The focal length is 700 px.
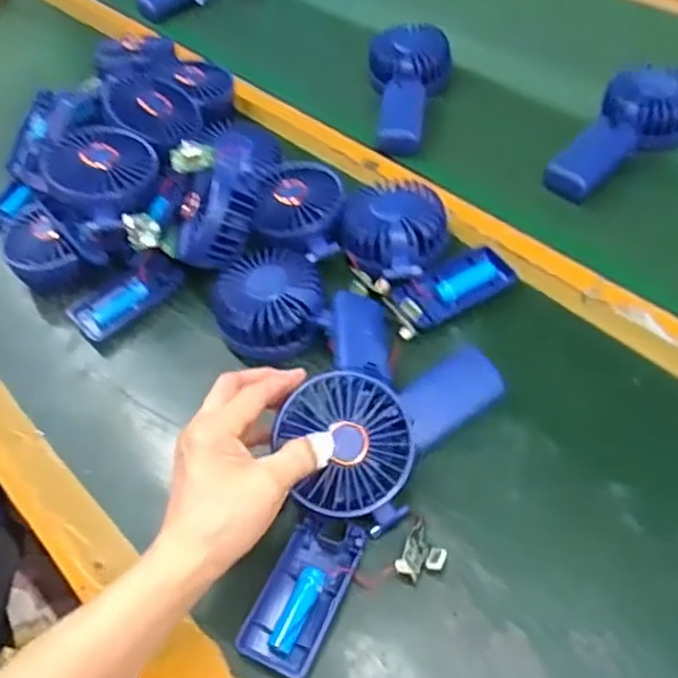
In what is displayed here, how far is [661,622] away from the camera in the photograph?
1.304ft

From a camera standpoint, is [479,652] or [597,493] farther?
[597,493]

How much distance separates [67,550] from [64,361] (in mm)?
186

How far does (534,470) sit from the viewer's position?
46.2 centimetres

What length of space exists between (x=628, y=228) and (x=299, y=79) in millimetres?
587

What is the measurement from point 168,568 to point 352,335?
0.21 meters

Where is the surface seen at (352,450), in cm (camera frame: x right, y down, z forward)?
(0.8, 6.7, 42.3)

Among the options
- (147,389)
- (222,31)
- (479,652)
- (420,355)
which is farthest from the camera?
(222,31)

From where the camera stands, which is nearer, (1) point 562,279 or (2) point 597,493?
(2) point 597,493

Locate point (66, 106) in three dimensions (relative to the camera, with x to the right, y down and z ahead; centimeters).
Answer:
(-23.4, -20.0, 60.4)

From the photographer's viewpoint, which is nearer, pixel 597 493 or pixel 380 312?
pixel 597 493

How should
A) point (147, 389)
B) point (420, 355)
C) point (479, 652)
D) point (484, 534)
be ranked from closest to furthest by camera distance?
point (479, 652) → point (484, 534) → point (420, 355) → point (147, 389)

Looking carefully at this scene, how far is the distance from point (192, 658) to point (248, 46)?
34.58 inches

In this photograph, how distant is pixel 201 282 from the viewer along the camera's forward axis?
1.968 feet

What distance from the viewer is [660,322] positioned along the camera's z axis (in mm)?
521

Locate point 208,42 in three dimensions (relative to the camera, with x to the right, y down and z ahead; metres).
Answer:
(-0.188, -0.426, 1.010)

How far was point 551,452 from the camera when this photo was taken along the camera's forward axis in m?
0.48

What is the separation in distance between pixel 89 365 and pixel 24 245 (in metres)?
0.13

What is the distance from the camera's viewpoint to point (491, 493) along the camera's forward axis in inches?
17.84

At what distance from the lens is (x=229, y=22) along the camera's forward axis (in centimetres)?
101.3

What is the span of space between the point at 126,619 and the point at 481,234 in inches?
15.78

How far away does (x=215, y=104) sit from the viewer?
0.71 m

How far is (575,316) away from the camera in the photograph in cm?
53.5
